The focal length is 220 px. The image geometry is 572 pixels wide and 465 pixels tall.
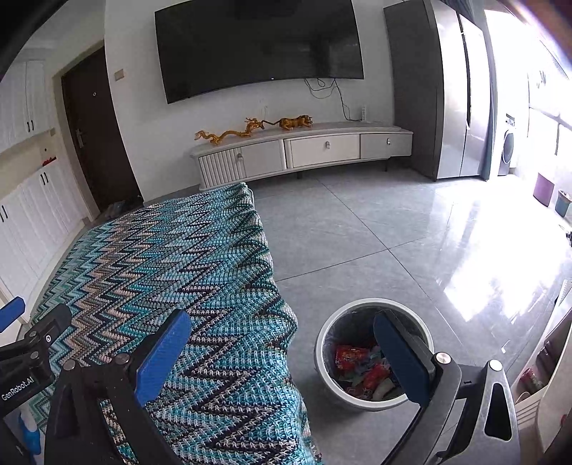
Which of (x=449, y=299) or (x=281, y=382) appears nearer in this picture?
(x=281, y=382)

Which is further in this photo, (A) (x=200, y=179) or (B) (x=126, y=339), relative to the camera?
(A) (x=200, y=179)

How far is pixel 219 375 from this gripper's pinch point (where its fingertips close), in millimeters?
111

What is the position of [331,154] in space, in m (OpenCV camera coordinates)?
(0.370, -0.708, 1.522)

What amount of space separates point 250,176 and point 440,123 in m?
1.58

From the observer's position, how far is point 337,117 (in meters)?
1.62

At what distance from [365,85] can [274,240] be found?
164.5 centimetres

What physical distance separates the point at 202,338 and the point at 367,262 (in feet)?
2.78

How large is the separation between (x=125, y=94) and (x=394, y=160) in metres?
2.45

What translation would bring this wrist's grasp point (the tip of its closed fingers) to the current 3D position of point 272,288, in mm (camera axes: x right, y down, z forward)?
(-13, 11, 131)

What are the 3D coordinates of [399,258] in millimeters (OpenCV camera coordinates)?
(538, 44, 911)

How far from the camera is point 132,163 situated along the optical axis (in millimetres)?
1415

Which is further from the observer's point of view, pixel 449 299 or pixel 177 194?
pixel 177 194

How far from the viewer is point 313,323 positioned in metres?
0.73

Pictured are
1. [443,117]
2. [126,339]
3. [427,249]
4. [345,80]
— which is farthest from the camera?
[345,80]

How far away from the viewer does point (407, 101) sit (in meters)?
1.42

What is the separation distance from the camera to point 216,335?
21.1 cm

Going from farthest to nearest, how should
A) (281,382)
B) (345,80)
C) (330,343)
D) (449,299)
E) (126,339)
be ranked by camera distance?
(345,80) > (449,299) > (330,343) > (126,339) > (281,382)

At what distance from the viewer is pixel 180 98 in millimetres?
1181

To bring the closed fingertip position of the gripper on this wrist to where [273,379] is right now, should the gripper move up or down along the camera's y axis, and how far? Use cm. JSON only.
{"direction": "down", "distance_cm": 7.9}

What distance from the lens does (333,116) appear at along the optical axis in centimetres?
160.1

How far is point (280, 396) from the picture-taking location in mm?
159

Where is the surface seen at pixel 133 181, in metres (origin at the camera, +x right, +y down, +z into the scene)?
(-1.657, -0.749, 1.954)

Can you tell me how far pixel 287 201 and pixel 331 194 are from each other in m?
0.30

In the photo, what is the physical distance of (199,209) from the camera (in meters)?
0.44

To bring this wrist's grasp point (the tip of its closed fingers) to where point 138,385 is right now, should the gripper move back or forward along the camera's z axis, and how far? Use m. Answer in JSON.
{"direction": "back", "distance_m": 0.076}

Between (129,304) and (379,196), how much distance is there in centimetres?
149.0
